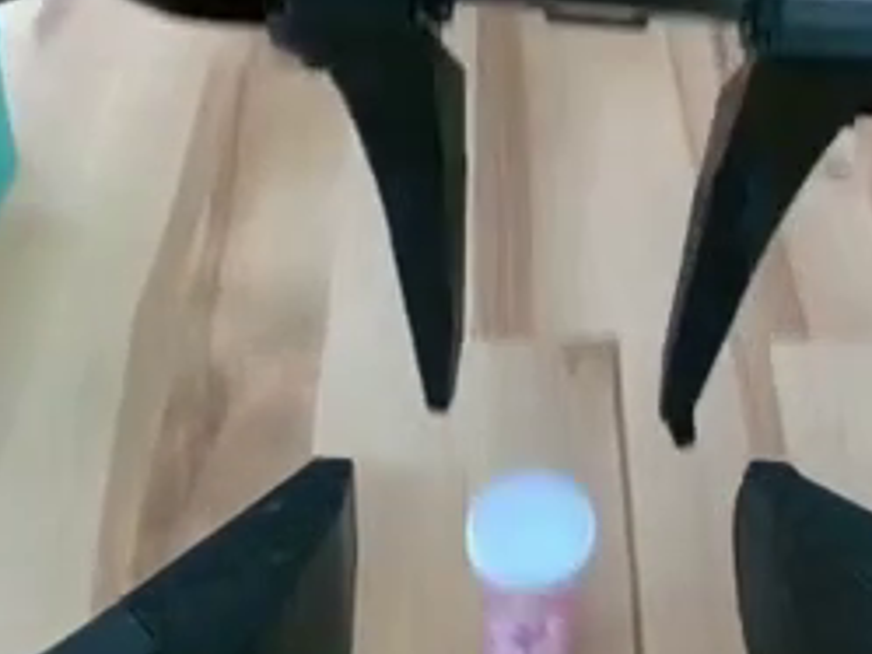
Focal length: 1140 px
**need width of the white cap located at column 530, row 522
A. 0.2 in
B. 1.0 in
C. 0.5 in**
B

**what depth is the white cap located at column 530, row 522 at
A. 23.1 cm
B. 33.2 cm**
A

